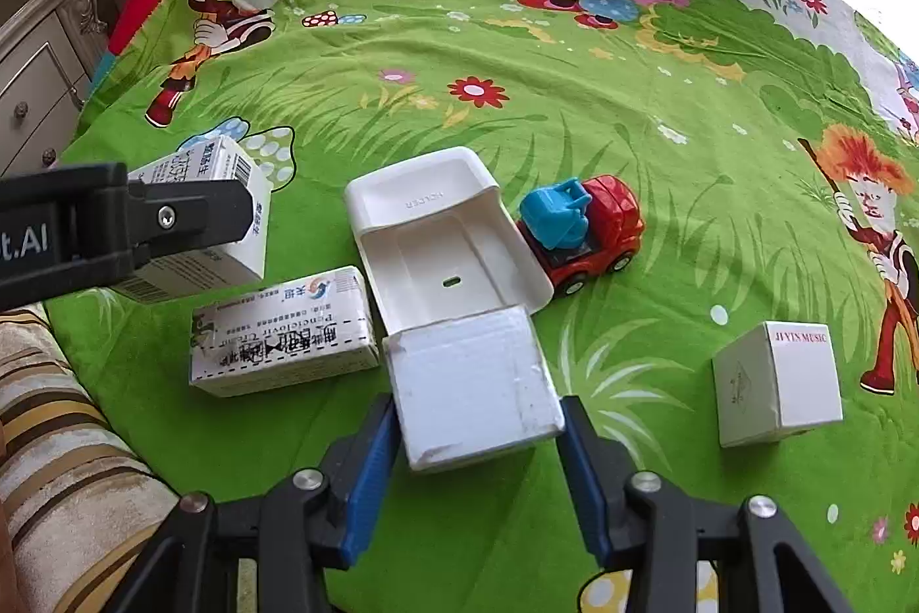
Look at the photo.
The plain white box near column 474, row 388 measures 4.4 cm across.
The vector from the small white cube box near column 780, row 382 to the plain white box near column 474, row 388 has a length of 10.5 cm.
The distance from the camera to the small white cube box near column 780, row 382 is 11.0 cm.
